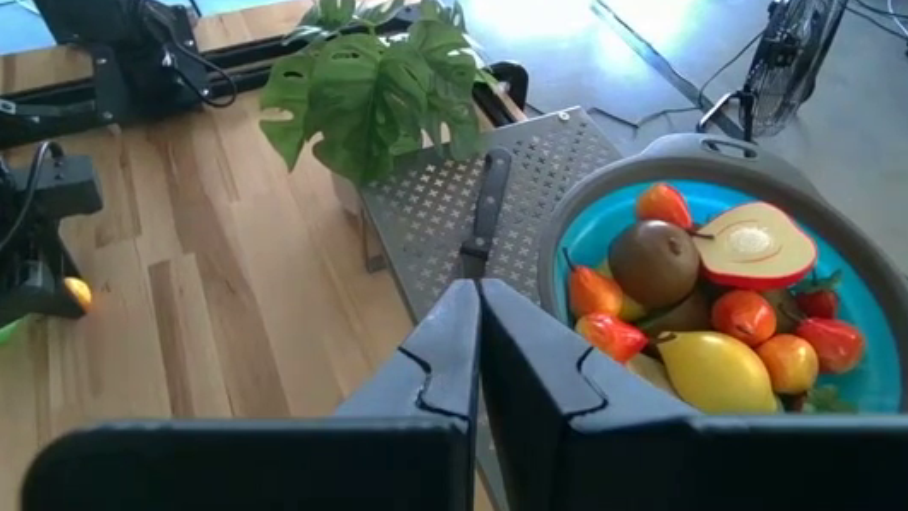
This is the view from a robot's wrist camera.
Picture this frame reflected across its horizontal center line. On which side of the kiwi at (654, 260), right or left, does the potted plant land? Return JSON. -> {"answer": "left"}
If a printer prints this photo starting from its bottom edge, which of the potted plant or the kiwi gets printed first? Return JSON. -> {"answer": "the kiwi"}
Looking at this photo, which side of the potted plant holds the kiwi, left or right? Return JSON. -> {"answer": "right"}
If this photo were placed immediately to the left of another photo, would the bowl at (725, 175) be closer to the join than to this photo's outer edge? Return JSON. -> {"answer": "yes"}
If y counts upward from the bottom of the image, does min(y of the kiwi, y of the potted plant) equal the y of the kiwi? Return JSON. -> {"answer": "yes"}
